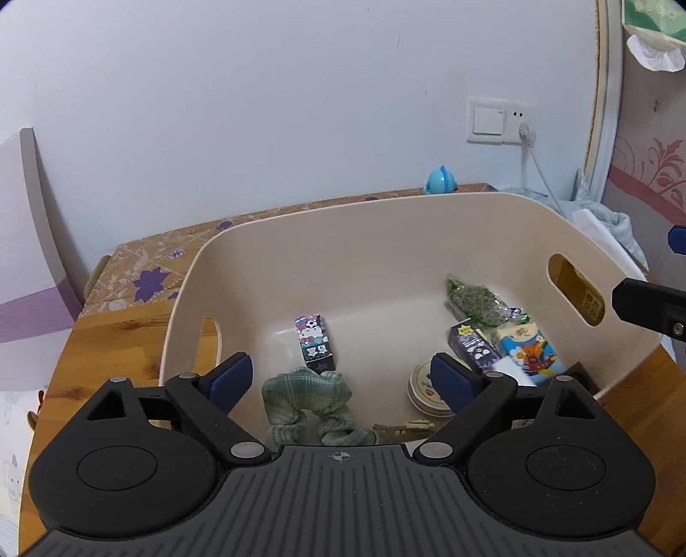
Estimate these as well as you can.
Measured from the camera, the cartoon-printed box at pixel <314, 343> is 27 cm away.
Subtracting the depth of the round tin at pixel <422, 388> from that of the crinkly green packet at pixel <474, 298> gives 6 cm.
Measured from the camera, the farther of the green plaid cloth at pixel <305, 396> and the wooden table at pixel <116, 347> is the wooden table.
